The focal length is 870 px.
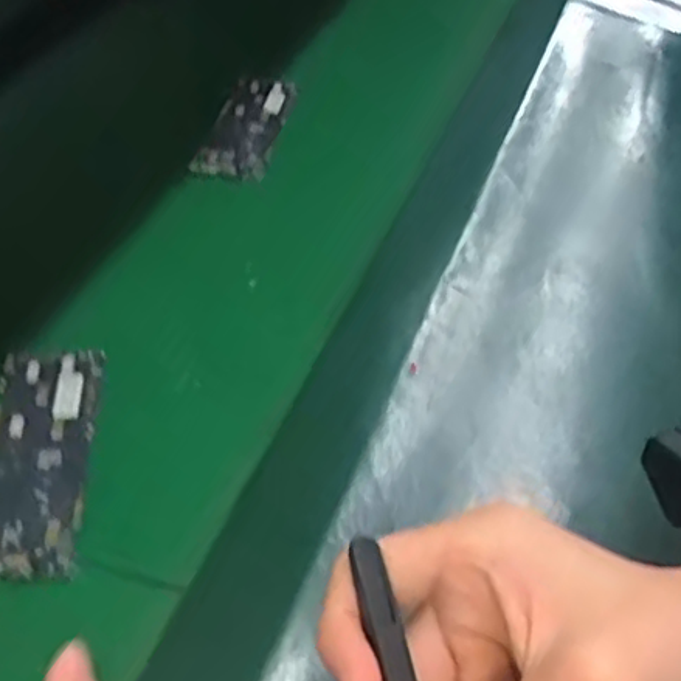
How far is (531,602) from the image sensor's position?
243mm

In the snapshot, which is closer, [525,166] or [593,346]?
[593,346]

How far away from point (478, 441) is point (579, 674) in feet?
0.57

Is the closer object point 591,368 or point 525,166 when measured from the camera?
point 591,368

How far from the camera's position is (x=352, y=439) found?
14.87 inches

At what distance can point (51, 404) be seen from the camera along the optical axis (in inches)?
15.82

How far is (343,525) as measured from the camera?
34.8 centimetres

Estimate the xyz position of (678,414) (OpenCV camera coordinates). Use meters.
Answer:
(0.165, 0.036, 0.409)

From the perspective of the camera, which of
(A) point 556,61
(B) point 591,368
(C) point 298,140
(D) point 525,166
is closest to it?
(B) point 591,368

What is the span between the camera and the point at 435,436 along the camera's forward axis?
387mm

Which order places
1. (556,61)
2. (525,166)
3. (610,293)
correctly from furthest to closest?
(556,61) → (525,166) → (610,293)

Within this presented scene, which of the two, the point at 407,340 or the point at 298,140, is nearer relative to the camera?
the point at 407,340

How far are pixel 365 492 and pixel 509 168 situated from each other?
0.26m

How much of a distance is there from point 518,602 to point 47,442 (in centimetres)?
22.9

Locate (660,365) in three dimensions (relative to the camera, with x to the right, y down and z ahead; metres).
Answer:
(0.165, 0.013, 0.436)

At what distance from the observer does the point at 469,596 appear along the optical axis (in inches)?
9.92

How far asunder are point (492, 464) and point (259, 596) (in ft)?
0.39

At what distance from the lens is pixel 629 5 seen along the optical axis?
0.73 m

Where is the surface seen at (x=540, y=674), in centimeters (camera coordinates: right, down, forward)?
(5.4, 9.0, 22.7)

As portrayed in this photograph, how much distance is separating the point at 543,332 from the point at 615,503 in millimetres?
106

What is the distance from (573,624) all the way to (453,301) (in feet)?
0.79

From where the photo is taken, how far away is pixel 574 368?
0.43 meters

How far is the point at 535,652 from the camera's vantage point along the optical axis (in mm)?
238
